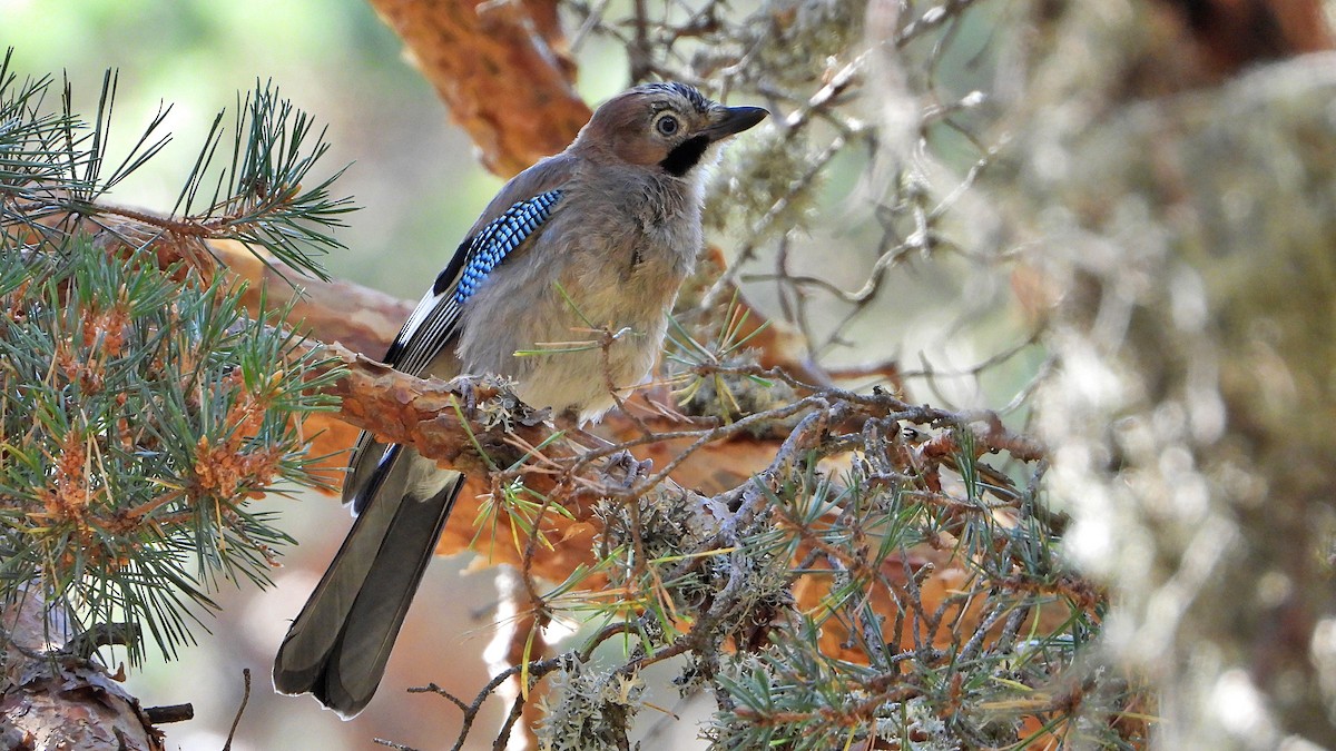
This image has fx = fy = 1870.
(1) I'm wondering whether the bird at (503,323) is less wide than 20 cm.
Solution: Yes.
(2) The bird at (503,323), length end to end?
Solution: About 33.0 cm.
(3) how far away is the bird at (503,323) from the camera in this shot
Solution: About 84.1 cm.
